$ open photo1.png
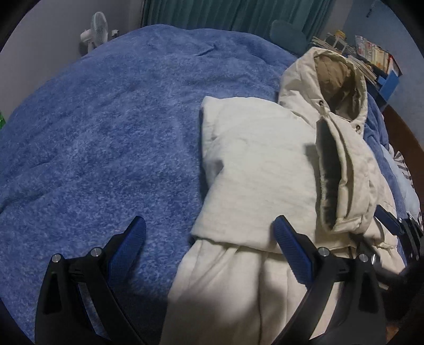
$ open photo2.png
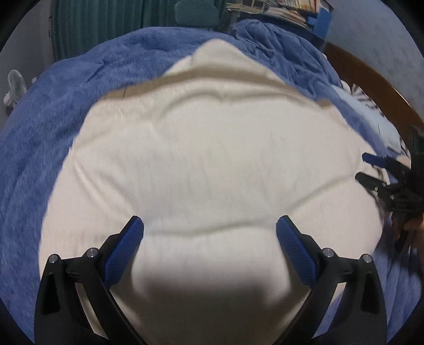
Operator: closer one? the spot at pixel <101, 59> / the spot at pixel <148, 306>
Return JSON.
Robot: {"value": "spot at pixel <148, 306>"}
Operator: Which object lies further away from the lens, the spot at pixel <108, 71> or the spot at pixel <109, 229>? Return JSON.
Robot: {"value": "spot at pixel <108, 71>"}
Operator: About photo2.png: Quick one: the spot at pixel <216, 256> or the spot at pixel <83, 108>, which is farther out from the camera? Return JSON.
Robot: {"value": "spot at pixel <83, 108>"}
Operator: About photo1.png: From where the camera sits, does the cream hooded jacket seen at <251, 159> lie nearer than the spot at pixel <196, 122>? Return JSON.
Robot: {"value": true}
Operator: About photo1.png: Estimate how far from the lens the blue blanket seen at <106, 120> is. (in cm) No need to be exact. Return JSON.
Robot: {"value_cm": 18}
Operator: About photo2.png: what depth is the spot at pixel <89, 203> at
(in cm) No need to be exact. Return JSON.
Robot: {"value_cm": 12}
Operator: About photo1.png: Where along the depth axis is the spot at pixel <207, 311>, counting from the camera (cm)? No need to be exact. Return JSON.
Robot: {"value_cm": 9}
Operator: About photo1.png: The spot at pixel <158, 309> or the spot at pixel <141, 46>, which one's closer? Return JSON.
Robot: {"value": "spot at pixel <158, 309>"}
